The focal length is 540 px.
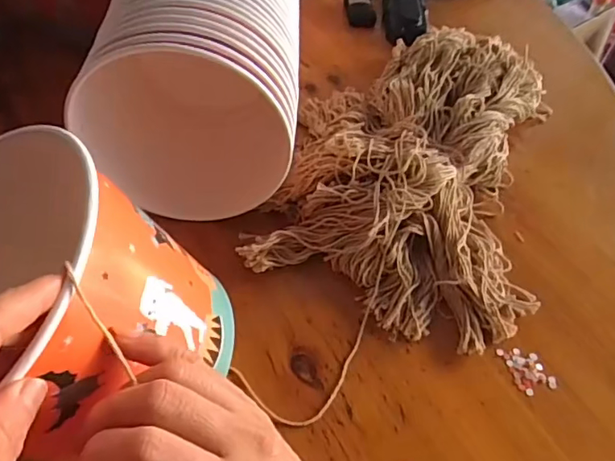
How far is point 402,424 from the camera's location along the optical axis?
368 mm

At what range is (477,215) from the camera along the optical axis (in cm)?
48.6

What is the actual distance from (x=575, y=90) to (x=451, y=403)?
0.41 m

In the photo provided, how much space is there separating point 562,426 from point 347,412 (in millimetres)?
150

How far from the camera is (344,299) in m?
0.42

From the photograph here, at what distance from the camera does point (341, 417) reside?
1.202 feet

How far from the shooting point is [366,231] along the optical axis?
0.42 m

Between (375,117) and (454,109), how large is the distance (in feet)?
0.24

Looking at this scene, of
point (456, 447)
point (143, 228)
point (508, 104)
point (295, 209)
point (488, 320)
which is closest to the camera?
point (143, 228)

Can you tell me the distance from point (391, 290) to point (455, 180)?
0.391 ft

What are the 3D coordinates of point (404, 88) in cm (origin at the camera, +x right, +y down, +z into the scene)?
(9.1, -13.3, 50.6)

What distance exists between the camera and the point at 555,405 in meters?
0.39

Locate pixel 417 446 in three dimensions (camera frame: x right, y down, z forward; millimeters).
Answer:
(74, 145, 360)

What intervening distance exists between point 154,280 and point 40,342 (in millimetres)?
67

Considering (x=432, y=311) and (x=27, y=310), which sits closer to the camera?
(x=27, y=310)

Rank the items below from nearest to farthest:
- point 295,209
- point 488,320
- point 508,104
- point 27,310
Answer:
point 27,310, point 488,320, point 295,209, point 508,104

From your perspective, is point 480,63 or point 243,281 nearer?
point 243,281

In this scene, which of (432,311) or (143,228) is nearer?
(143,228)

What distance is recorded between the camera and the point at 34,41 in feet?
1.80

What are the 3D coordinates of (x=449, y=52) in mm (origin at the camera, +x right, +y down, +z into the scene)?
(141, -177, 539)

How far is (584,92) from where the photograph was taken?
0.60 m

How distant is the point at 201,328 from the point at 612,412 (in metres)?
0.30

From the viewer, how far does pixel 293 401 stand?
0.37 meters
